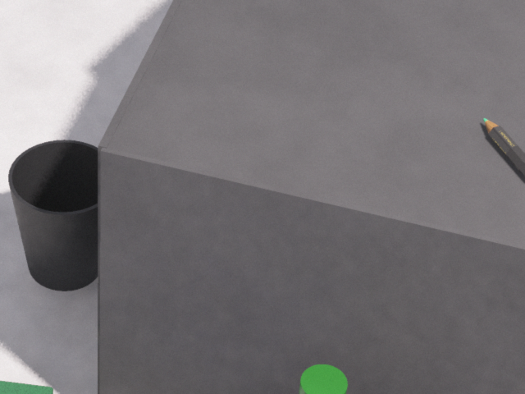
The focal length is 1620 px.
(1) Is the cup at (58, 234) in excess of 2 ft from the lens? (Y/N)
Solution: Y.
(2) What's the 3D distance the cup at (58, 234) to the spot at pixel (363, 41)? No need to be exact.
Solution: About 1 ft, straight-line.
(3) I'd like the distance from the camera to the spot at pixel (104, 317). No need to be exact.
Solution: 4 ft from the camera.
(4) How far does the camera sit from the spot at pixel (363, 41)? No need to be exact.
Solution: I'd estimate 4 ft.
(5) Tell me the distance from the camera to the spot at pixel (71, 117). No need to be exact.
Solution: Looks like 5 ft.
